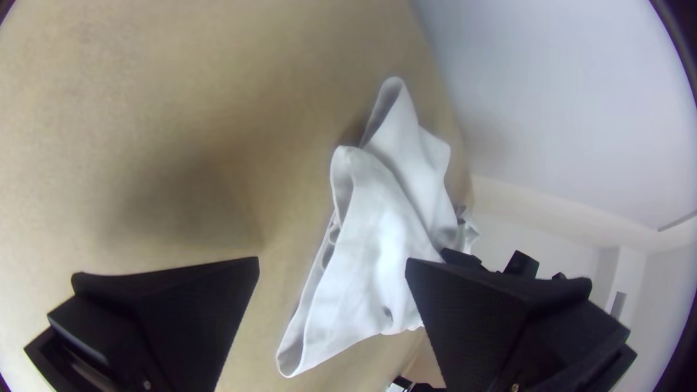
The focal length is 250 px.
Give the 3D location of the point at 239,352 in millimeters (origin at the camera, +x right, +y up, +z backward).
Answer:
(-56, -93, -127)

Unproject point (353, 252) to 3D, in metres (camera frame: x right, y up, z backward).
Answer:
(0.015, -0.033, -0.160)

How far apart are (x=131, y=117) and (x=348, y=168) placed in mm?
116

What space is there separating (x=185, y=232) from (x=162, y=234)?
0.035ft

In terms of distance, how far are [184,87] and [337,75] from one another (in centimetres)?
9.2

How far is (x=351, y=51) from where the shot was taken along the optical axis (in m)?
0.141

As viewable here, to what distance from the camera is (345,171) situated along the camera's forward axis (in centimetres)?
14.9

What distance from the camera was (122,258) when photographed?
2.75 inches

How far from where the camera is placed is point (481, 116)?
0.622m

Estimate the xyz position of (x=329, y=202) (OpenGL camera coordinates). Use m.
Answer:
(-0.001, -0.001, -0.159)

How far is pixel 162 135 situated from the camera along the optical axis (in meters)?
0.075

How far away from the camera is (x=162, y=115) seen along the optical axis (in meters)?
0.073

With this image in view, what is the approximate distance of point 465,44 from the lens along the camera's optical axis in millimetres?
389

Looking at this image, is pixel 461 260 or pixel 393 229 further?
pixel 461 260

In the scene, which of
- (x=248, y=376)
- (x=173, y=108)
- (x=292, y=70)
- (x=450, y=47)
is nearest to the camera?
(x=173, y=108)

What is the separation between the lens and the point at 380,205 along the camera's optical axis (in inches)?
5.74

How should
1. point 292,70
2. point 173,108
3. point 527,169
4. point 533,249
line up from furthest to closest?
point 533,249
point 527,169
point 292,70
point 173,108

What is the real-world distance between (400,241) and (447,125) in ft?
0.853

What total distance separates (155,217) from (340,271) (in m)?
0.116

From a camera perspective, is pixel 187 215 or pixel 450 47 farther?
pixel 450 47

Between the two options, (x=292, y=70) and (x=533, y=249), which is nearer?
(x=292, y=70)

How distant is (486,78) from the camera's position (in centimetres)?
45.8
